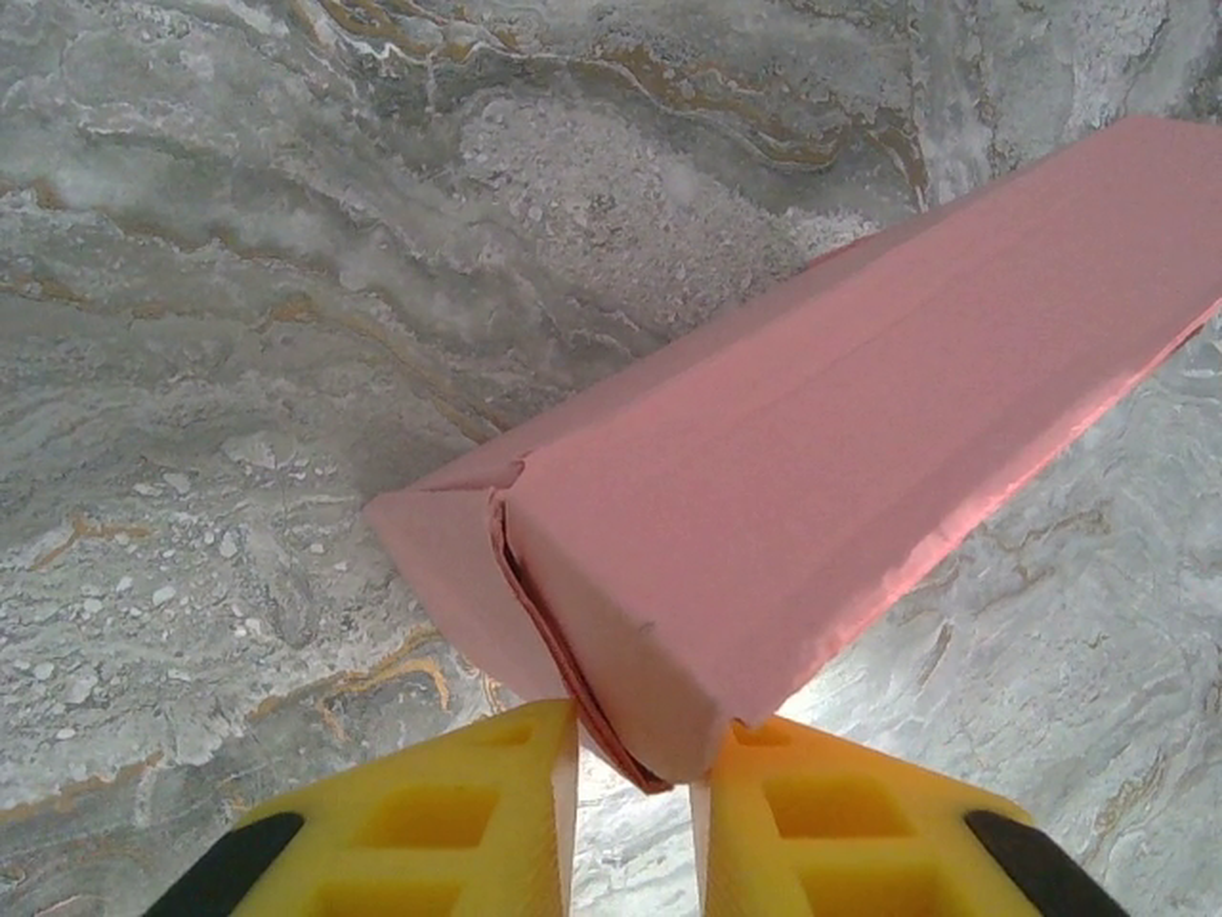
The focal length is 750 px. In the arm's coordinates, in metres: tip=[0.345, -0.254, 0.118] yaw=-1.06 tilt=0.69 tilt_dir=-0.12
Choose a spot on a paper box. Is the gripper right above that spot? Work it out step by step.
Paper box: pixel (821, 440)
Where the gripper would land: (630, 741)
Gap right in the image ≈ 0.017 m
Gap up in the image ≈ 0.037 m
Image right, in the arm's axes = (cos(yaw), sin(yaw)) = (cos(-1.06), sin(-1.06)) = (0.489, -0.872)
Image up, in the arm's axes = (-sin(yaw), cos(yaw)) = (0.872, 0.489)
Move = gap right × image right + gap up × image up = 0.017 × (0.489, -0.872) + 0.037 × (0.872, 0.489) = (0.041, 0.003) m
New position = tip + move = (0.345, -0.254) + (0.041, 0.003) = (0.386, -0.251) m
Length of the move = √(0.041² + 0.003²) = 0.041 m
Lined up (within 0.02 m)? 0.041 ≥ 0.02, so no
